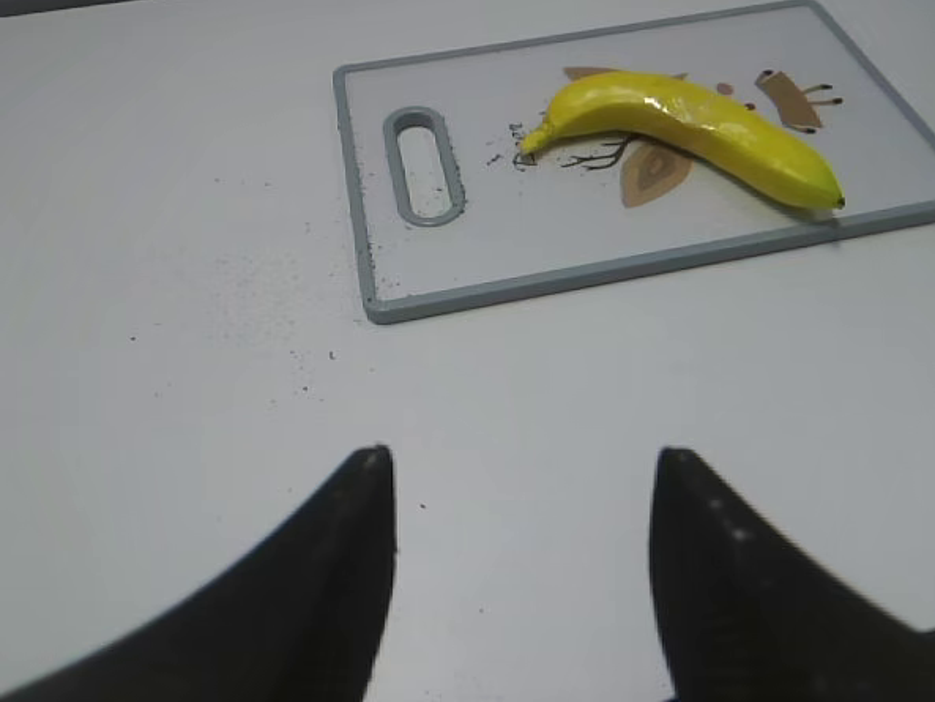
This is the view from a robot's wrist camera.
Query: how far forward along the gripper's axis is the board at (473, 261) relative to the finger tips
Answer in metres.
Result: 0.297 m
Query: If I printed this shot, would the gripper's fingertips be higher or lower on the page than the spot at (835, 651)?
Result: higher
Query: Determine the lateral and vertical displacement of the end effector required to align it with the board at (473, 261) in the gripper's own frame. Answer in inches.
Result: 0.9 in to the left, 2.1 in down
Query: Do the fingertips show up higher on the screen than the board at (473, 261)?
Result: no
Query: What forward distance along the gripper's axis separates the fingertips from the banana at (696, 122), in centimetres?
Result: 34.6 cm
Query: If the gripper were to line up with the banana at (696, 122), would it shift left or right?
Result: right
